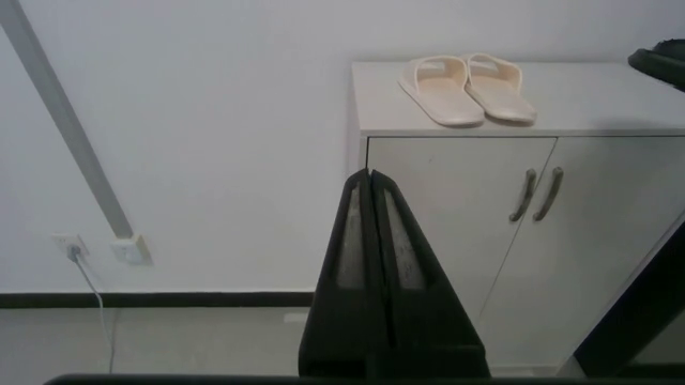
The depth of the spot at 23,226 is 0.702m.
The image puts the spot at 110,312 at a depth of 0.848m.
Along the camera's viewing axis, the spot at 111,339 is 0.805m out.
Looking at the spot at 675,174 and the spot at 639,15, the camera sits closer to the spot at 675,174.
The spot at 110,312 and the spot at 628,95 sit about 1.101m from each other.
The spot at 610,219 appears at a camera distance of 0.445m.
